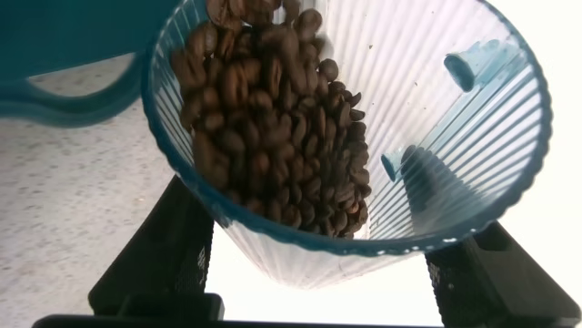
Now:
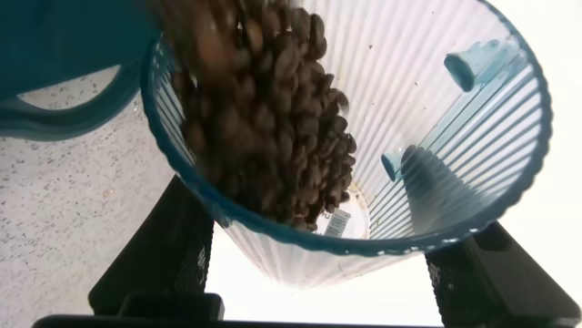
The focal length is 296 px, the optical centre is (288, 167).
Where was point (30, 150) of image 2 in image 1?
[61, 155]
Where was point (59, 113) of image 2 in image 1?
[70, 100]
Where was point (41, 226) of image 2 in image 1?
[74, 232]
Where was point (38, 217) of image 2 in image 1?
[71, 223]
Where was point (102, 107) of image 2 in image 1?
[114, 96]
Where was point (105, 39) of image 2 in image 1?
[117, 29]
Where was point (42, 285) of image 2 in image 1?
[76, 292]
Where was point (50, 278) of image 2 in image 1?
[84, 285]
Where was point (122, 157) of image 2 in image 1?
[150, 165]
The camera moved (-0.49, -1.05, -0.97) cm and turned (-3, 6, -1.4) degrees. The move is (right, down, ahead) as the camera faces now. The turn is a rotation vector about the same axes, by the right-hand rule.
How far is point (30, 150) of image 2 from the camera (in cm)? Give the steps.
Same point in image 1: (61, 155)
Lens distortion: small
Without the rotation = (61, 155) rotated by (3, -6, 1.4) degrees = (7, 131)
Shift in x = 7 - 30 = -23 px
Pixels from centre = 7 - 288 = -281 px
Depth = (focal length × move right - pixels from centre × move ahead) / shift = (296 × (-0.49) - (-281) × (-0.97)) / (-23) = (-145.04 - 272.57) / (-23) = -417.61 / (-23) = 18.2 cm
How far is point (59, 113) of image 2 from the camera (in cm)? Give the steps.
Same point in image 1: (70, 100)
Lens distortion: small
Without the rotation = (70, 100) rotated by (3, -6, 1.4) degrees = (16, 70)
Shift in x = 16 - 59 = -43 px
Pixels from centre = 16 - 288 = -272 px
Depth = (focal length × move right - pixels from centre × move ahead) / shift = (296 × (-0.49) - (-272) × (-0.97)) / (-43) = (-145.04 - 263.84) / (-43) = -408.88 / (-43) = 9.5 cm
